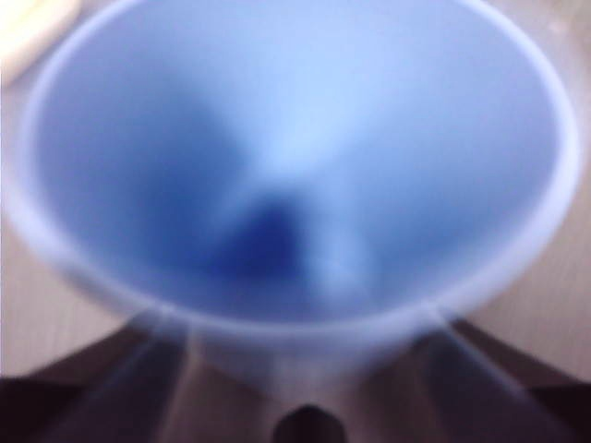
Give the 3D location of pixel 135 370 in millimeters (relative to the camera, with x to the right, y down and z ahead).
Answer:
(-34, 31, 85)

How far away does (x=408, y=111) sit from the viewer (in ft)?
0.421

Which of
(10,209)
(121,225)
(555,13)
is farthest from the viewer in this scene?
(555,13)

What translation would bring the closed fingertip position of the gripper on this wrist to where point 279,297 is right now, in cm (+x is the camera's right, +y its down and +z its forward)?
(-0.9, 0.3, 2.0)

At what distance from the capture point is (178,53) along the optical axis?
0.422 ft

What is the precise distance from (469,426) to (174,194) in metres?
0.116

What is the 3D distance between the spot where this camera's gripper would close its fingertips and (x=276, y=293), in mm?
23

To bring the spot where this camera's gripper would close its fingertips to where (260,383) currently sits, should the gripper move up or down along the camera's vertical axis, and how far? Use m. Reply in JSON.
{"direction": "down", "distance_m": 0.028}

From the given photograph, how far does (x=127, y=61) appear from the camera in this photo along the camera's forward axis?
131mm

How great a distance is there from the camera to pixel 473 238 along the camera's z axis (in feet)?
0.484

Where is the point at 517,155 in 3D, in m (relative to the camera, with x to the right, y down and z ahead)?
(0.068, -0.021, 0.133)

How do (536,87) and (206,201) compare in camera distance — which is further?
(206,201)

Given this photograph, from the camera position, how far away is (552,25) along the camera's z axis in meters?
0.253

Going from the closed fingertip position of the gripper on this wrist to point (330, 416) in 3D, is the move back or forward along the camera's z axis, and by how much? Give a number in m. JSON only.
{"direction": "back", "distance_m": 0.036}

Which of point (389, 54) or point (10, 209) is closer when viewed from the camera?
point (389, 54)

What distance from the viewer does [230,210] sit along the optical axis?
0.512 feet

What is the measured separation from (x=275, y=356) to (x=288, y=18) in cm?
10.7

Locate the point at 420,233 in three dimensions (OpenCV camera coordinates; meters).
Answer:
(0.042, 0.005, 0.150)

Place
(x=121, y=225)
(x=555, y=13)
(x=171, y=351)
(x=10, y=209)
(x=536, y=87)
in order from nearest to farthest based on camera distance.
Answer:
(x=171, y=351), (x=536, y=87), (x=121, y=225), (x=10, y=209), (x=555, y=13)

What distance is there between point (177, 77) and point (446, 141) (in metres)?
0.087

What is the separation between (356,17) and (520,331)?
0.388 ft

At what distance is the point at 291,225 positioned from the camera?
0.524 feet

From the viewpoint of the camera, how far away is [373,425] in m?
0.129

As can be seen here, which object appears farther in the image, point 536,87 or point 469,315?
point 469,315

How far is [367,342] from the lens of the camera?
143 millimetres

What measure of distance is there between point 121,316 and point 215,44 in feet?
0.329
